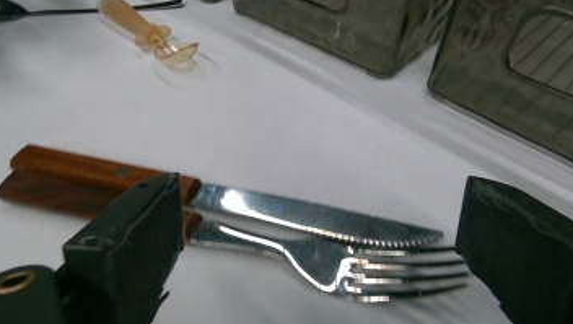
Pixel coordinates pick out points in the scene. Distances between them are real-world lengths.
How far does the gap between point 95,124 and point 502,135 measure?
223 millimetres

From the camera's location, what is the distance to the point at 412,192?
0.161 meters

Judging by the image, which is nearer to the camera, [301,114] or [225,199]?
[225,199]

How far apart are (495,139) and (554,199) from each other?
0.040 meters

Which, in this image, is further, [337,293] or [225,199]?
[225,199]

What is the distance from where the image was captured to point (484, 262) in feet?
0.278

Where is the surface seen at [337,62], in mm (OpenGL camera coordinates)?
(34, 65, -233)

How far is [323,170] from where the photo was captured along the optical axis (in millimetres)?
172

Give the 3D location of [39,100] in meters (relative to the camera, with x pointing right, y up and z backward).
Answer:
(-0.155, 0.039, -0.220)

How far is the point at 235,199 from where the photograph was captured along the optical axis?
6.17 inches

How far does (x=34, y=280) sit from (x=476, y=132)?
195mm

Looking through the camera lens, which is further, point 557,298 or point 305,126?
point 305,126

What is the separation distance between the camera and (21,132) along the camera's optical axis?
200 mm

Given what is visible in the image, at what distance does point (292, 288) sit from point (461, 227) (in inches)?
2.63

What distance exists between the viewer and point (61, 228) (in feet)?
0.511

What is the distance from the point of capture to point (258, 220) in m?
0.151

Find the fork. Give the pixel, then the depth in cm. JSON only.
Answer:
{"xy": [331, 267], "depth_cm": 13.6}

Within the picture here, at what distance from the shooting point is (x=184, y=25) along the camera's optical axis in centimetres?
27.8
